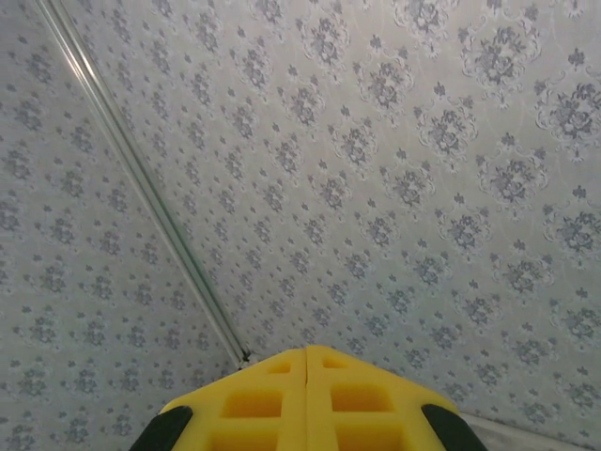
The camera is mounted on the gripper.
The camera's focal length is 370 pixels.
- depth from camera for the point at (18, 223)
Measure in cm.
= 60.1
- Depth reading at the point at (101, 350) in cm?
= 70.1
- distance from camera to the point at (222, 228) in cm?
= 73.2
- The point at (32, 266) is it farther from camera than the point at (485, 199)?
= Yes.
